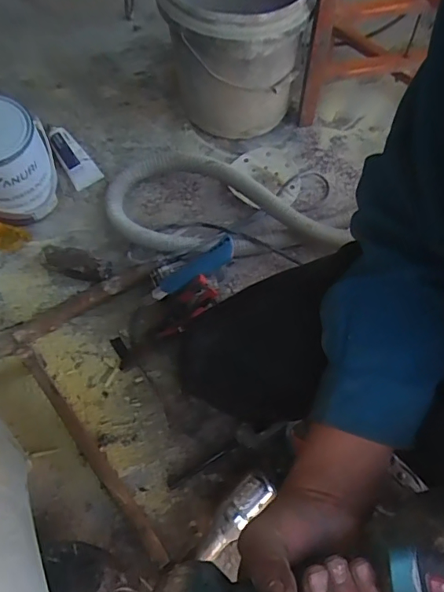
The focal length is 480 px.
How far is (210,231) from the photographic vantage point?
0.877 metres

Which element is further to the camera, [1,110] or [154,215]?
[154,215]

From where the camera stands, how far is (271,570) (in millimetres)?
276

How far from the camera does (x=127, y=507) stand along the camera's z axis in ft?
2.175

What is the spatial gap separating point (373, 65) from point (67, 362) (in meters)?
0.771

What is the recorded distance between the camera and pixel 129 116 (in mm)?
1039

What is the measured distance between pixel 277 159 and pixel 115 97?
0.382 m

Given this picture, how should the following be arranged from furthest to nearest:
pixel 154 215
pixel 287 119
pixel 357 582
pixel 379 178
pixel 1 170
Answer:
pixel 287 119 > pixel 154 215 > pixel 1 170 > pixel 379 178 > pixel 357 582

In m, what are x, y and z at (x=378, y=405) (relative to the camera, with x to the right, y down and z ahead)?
(0.125, 0.087, 0.373)

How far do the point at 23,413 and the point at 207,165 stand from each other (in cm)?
51.9

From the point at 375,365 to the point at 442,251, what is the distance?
0.100 meters

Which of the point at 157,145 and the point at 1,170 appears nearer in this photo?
the point at 1,170

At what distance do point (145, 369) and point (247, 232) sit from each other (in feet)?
1.015

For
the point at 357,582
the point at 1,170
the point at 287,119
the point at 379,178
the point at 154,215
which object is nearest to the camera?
the point at 357,582

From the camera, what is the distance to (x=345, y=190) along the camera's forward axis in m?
0.949

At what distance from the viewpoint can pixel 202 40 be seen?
2.642 ft

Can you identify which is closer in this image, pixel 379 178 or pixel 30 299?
pixel 379 178

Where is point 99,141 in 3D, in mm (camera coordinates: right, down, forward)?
(-242, -305, 1012)

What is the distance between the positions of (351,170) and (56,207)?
571 mm

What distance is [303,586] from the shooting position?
0.272m

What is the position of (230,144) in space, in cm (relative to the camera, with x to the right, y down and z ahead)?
(2.0, -30.4, 100.2)

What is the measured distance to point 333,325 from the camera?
1.348 feet

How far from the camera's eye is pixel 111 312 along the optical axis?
2.753 feet
